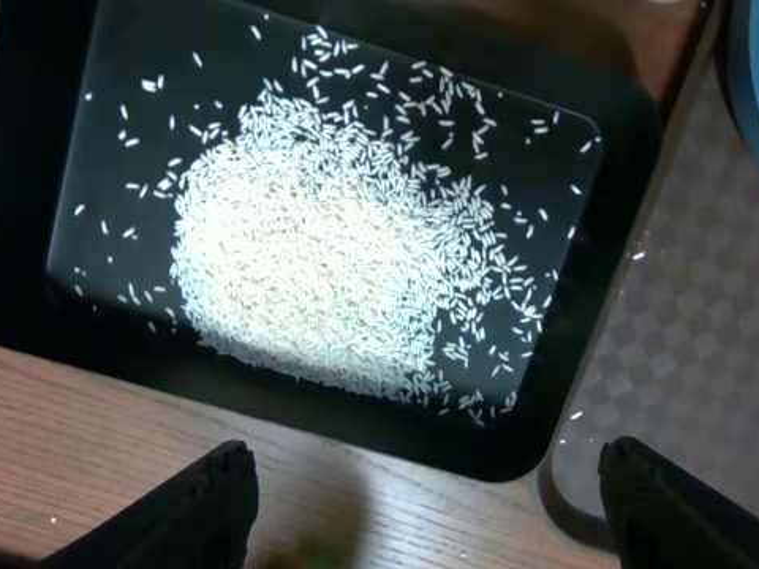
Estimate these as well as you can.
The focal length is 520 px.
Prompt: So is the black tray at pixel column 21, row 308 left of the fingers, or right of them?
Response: Left

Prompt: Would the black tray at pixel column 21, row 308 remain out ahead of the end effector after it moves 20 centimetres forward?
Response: No

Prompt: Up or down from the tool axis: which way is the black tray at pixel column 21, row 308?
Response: Down

